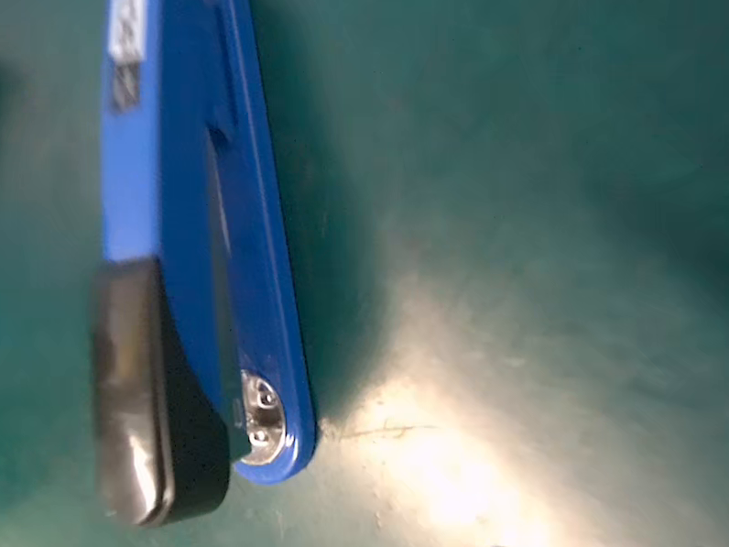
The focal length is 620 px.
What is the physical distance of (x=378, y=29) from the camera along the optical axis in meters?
0.170

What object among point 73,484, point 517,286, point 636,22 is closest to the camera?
point 636,22

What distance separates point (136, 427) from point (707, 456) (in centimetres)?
13.2

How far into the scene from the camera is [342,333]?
0.187 m

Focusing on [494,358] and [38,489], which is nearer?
[494,358]

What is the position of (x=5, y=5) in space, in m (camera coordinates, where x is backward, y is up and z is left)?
(-0.255, 0.108, 0.155)

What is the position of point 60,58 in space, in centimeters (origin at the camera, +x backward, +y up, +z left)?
(-24.0, 8.2, 12.2)

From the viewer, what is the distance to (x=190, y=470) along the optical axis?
0.153 metres

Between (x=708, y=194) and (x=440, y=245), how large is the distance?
0.064m

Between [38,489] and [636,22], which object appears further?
[38,489]

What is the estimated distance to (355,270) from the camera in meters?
0.182

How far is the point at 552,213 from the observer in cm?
15.2

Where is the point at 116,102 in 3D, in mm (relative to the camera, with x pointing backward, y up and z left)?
(-165, 45, 68)

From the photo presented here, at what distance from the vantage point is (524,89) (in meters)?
0.152

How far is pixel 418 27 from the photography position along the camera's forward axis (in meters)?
0.164

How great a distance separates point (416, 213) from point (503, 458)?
0.213ft

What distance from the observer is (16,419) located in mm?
282

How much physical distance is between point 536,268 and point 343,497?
9.0 cm

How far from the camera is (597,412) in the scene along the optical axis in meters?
0.153

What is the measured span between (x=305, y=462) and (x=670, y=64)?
144 mm

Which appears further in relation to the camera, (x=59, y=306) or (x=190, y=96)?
(x=59, y=306)

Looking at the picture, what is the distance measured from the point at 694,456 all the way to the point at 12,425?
276mm

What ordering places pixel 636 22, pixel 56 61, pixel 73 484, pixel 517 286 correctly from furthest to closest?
pixel 73 484 > pixel 56 61 > pixel 517 286 > pixel 636 22
